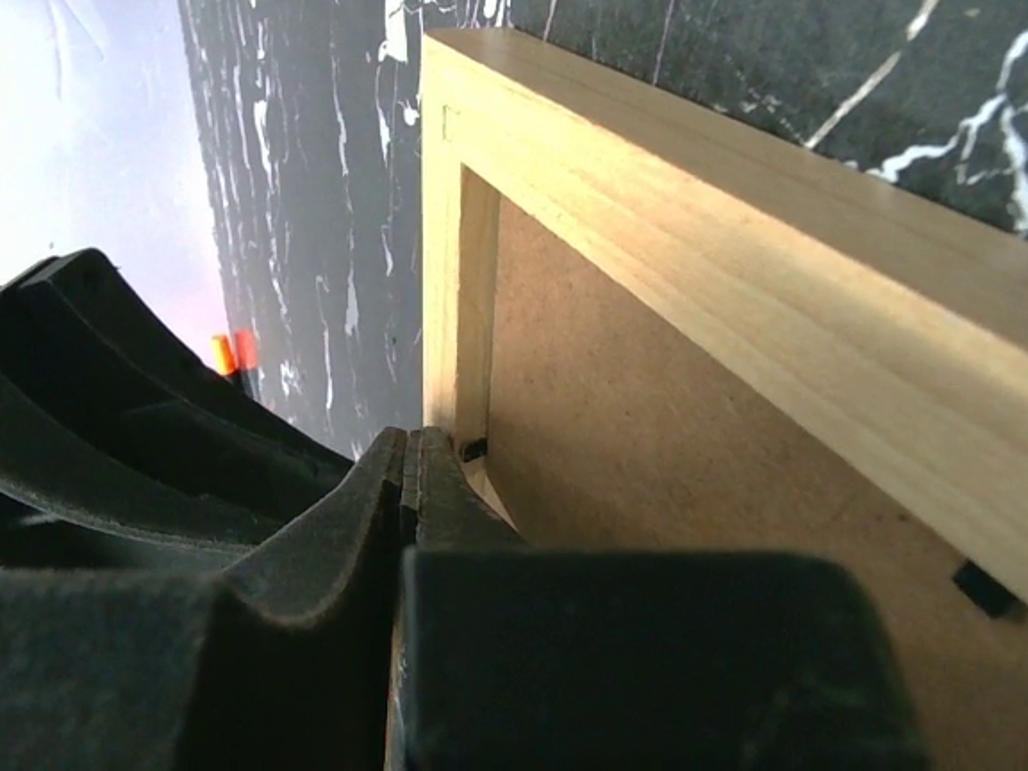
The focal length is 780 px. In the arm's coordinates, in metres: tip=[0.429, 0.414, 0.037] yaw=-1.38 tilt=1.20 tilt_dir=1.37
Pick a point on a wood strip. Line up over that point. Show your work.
Wood strip: pixel (991, 373)
Where the gripper would land: (509, 416)
Offset right in the image ≈ 0.090 m
Offset up in the image ≈ 0.064 m
Image right, in the arm's axes = (cos(yaw), sin(yaw)) = (cos(-1.38), sin(-1.38)) = (0.190, -0.982)
Image up, in the arm's axes = (-sin(yaw), cos(yaw)) = (0.982, 0.190)
Move = offset right × image right + offset up × image up = 0.090 × (0.190, -0.982) + 0.064 × (0.982, 0.190) = (0.080, -0.076) m
Target = tip + move = (0.429, 0.414) + (0.080, -0.076) = (0.509, 0.338) m
Length of the move = √(0.080² + (-0.076)²) = 0.110 m
Lined up before moving (within 0.02 m)? 0.110 ≥ 0.02, so no
